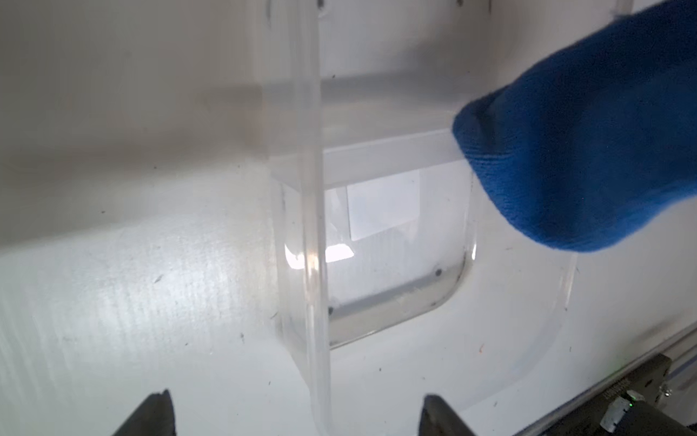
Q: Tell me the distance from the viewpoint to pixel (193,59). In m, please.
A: 0.122m
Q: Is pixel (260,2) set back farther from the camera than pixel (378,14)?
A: no
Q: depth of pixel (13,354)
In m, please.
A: 0.117m
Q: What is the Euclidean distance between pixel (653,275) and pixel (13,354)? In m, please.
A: 0.491m
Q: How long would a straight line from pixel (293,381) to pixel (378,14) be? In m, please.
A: 0.172m
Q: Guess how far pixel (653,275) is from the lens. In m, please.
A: 0.391m
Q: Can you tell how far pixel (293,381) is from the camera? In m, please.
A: 0.192m
